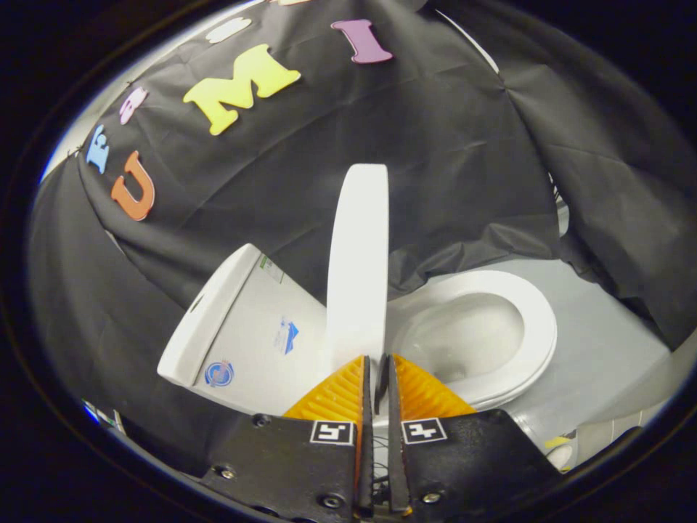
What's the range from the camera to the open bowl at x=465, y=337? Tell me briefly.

Measured from the camera, the open bowl at x=465, y=337 is 42.6 centimeters away.

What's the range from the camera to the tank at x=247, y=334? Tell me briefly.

Measured from the camera, the tank at x=247, y=334 is 37.0 centimeters away.

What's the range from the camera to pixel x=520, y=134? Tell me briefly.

Measured from the camera, pixel x=520, y=134 is 50.1 centimeters away.

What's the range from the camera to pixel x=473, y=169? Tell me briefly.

Measured from the camera, pixel x=473, y=169 is 75.0 centimeters away.

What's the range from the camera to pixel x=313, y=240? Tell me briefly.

Measured from the camera, pixel x=313, y=240 is 102.7 centimeters away.

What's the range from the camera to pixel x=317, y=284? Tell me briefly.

Measured from the camera, pixel x=317, y=284 is 120.3 centimeters away.

